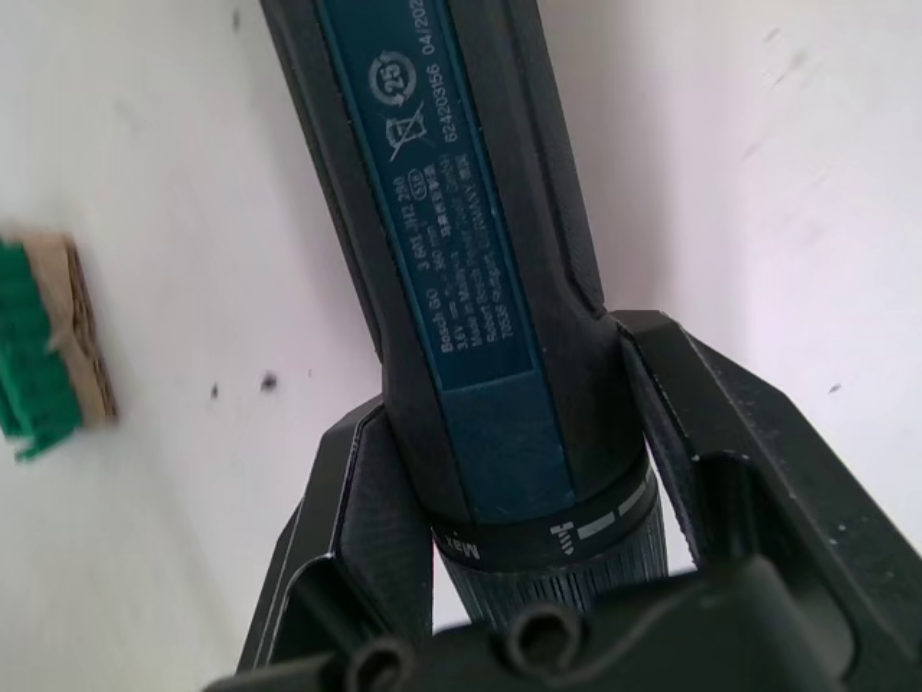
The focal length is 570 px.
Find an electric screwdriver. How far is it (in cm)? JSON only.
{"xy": [427, 101], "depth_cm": 6.6}
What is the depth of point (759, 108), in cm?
9.6
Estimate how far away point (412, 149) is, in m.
0.068
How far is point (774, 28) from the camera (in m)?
0.092
